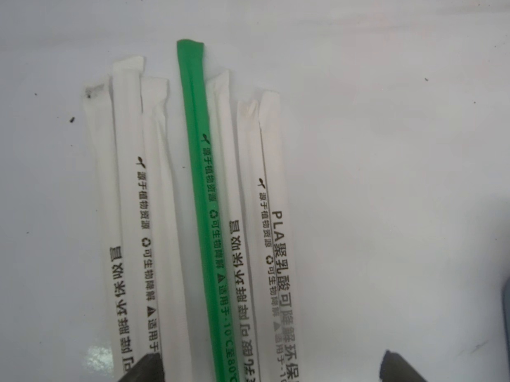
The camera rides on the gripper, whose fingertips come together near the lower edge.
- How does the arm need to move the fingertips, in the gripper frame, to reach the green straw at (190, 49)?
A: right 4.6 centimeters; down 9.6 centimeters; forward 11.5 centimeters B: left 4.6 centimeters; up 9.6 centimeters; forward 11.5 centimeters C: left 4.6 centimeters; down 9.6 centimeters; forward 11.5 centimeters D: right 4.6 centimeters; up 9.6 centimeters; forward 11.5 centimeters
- B
